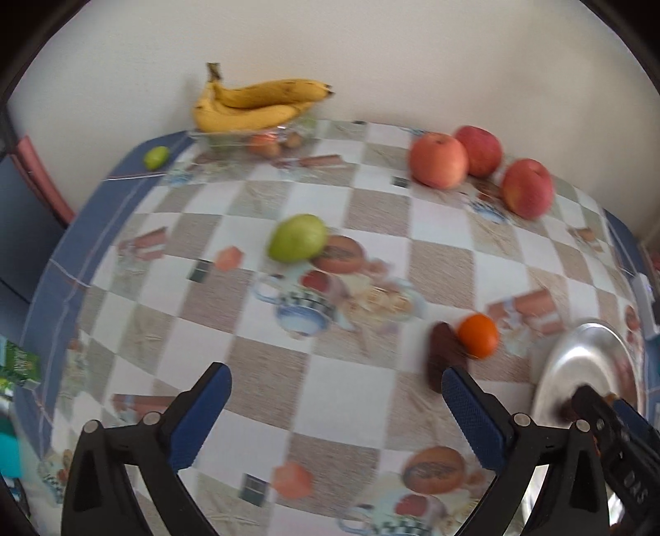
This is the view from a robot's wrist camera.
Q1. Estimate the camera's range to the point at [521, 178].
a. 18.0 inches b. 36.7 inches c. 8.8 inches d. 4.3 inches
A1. c. 8.8 inches

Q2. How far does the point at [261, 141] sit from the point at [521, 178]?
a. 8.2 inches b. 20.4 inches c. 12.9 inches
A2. c. 12.9 inches

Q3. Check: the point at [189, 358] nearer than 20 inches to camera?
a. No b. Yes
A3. b. Yes

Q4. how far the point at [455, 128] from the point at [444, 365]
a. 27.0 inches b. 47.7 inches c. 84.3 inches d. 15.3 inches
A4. d. 15.3 inches

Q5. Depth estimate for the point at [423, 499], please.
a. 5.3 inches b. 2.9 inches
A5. a. 5.3 inches

